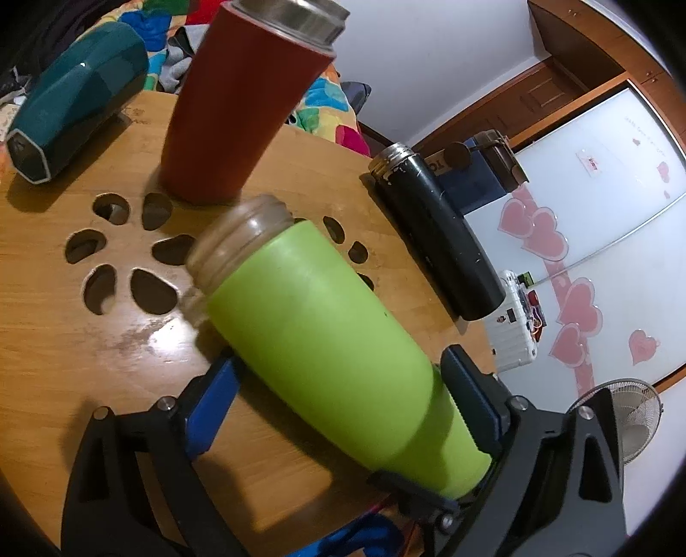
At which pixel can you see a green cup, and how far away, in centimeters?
(326, 339), 8.9 centimeters

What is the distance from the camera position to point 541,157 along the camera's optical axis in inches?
40.68

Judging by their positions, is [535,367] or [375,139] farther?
[375,139]

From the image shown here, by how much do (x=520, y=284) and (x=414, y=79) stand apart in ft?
5.907

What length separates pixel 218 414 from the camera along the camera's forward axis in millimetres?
83

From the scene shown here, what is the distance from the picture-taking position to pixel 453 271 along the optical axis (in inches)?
10.31

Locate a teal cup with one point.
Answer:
(77, 99)

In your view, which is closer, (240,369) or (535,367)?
(240,369)

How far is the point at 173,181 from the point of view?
4.60 inches

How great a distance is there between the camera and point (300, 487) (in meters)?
0.101

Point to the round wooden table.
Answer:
[52, 309]

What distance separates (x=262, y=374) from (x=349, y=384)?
0.035 meters

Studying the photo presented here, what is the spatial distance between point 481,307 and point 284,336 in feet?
0.796

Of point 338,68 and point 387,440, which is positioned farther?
point 338,68

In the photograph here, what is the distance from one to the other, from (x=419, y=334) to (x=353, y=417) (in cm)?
14.5

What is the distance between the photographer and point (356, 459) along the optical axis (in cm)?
10.3

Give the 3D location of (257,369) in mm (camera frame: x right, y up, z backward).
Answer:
(-34, -36, -96)

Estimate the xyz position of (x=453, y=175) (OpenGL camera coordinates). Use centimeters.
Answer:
(12.9, 11.9, -27.4)

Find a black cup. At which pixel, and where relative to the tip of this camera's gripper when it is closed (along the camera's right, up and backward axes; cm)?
[437, 240], offset (9.8, 7.3, -12.8)

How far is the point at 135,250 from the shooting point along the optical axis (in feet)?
0.329

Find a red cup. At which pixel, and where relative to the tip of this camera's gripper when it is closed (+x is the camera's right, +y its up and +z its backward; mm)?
(240, 99), offset (-41, 107, 47)

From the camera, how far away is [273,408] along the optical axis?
0.116 metres
